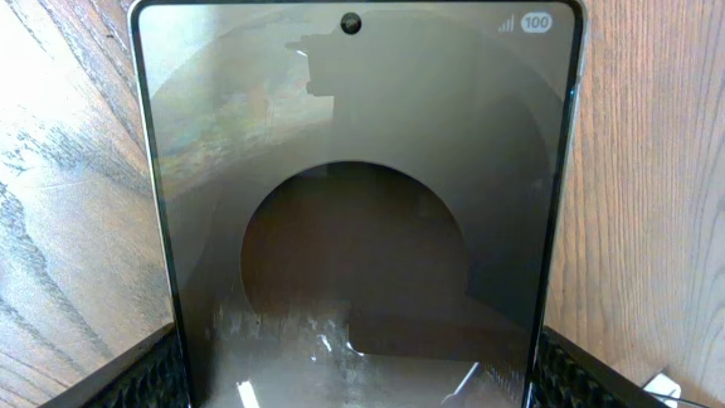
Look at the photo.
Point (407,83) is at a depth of 7.5 cm.
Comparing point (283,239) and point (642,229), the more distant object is point (642,229).
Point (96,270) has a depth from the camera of 18.4 cm.
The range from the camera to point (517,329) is 9.0 cm.
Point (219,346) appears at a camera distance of 9.4 cm.
